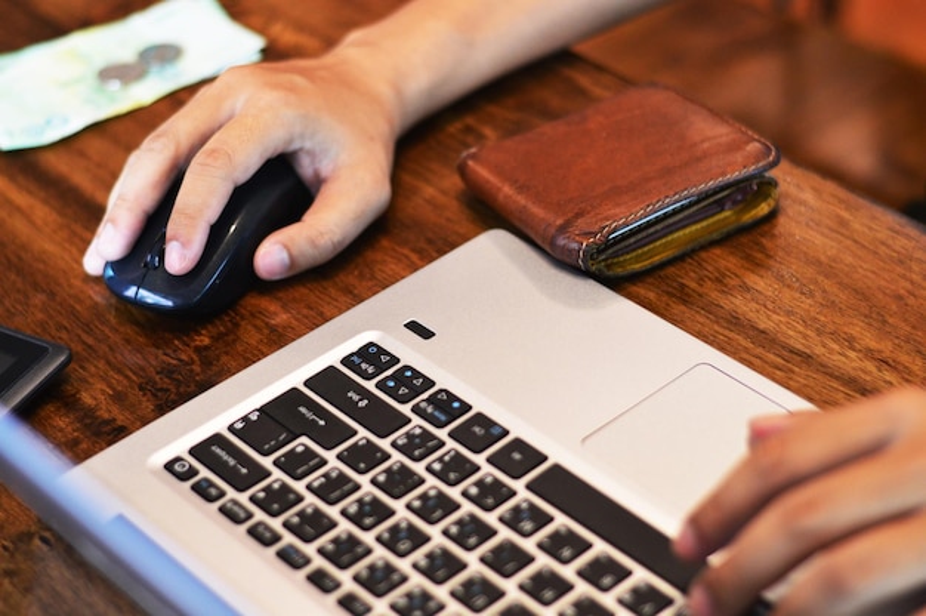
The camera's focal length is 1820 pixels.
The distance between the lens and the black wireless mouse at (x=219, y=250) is 74 cm.
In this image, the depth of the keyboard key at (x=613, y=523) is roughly 63 cm.
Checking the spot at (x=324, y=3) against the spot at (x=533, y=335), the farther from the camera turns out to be the spot at (x=324, y=3).
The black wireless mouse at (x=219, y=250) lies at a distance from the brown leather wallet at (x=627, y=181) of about 17 cm.
